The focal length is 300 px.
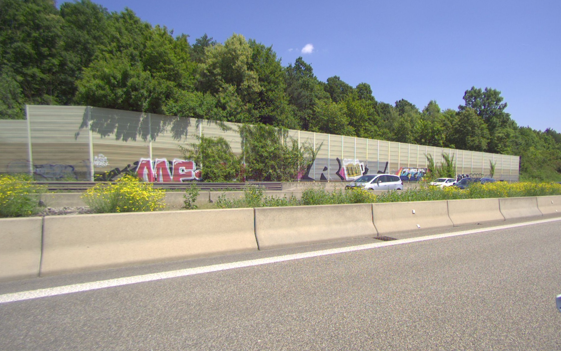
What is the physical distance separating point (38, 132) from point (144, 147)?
699 centimetres

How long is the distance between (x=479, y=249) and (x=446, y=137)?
60.1 m

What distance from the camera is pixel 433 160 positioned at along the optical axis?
43.7m

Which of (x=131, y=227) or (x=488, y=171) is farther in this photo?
(x=488, y=171)

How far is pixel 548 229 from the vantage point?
29.8 ft

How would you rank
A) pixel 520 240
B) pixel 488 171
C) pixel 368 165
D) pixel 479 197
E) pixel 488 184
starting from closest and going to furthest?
pixel 520 240
pixel 479 197
pixel 488 184
pixel 368 165
pixel 488 171

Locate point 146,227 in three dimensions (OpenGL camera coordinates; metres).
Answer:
(-2.31, -0.86, -5.17)

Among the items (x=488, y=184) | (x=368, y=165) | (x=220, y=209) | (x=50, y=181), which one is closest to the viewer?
(x=220, y=209)

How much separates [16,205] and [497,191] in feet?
52.9

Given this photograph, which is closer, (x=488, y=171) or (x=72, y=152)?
(x=72, y=152)

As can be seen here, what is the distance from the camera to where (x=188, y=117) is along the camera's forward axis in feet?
82.6

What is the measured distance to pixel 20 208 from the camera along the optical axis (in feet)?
16.7

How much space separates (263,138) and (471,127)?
46.1 meters

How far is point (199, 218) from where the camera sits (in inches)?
223

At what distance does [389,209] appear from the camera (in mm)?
8450

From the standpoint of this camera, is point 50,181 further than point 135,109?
No

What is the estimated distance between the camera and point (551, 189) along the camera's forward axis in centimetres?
1569

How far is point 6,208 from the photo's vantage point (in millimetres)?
5007

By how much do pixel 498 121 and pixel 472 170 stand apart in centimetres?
3011

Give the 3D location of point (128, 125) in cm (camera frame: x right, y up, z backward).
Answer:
(-1168, 371, -2307)

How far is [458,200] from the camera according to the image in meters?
10.2

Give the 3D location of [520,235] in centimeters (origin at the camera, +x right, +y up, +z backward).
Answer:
(641, -155, -798)

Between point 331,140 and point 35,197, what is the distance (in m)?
29.6
